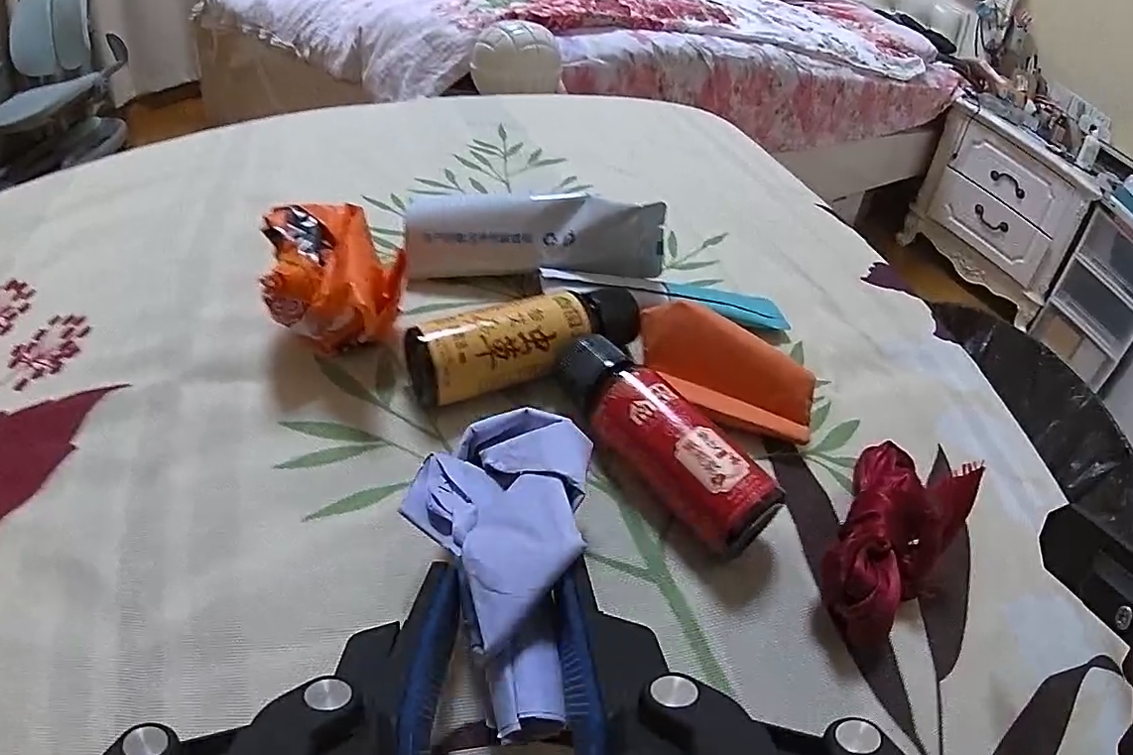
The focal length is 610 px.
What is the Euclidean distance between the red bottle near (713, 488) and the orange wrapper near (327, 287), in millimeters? 113 mm or so.
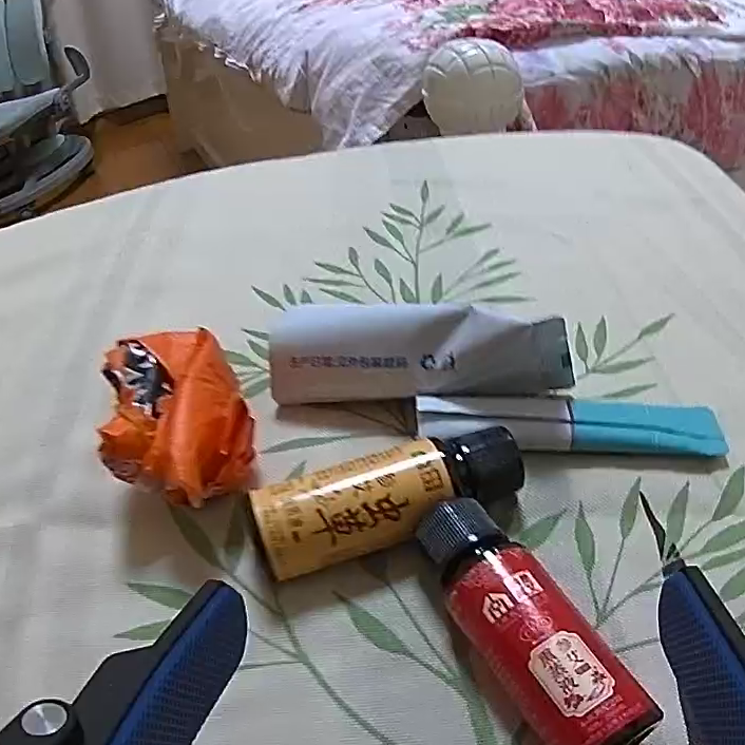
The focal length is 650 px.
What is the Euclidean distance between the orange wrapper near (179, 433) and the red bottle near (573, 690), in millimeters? 108 mm or so.
